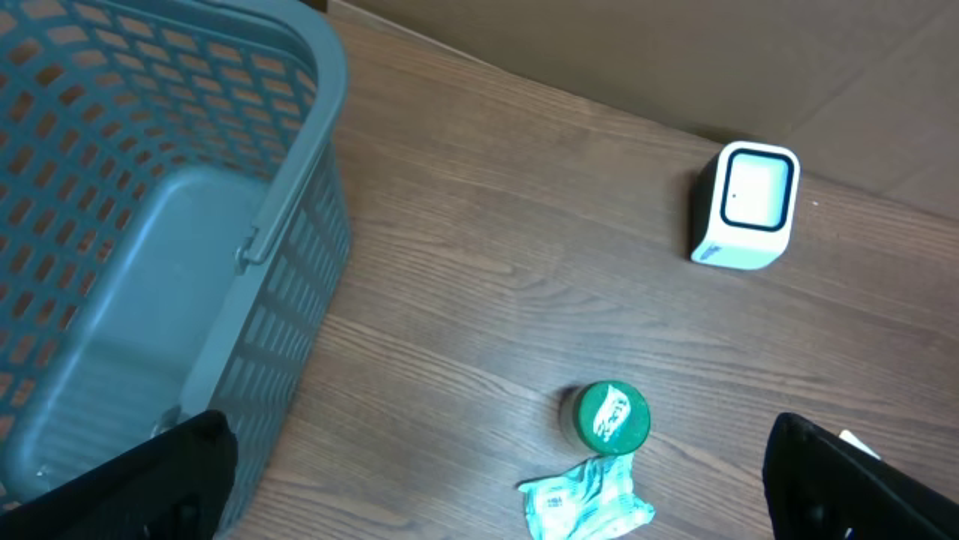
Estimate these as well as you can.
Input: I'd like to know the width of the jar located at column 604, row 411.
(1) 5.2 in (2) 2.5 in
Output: 2
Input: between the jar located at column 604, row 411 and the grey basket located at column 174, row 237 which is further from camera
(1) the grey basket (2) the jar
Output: 1
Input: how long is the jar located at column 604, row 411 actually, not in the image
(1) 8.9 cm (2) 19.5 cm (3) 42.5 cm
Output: 1
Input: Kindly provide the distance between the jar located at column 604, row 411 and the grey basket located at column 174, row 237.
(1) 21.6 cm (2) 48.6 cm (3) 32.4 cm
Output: 2
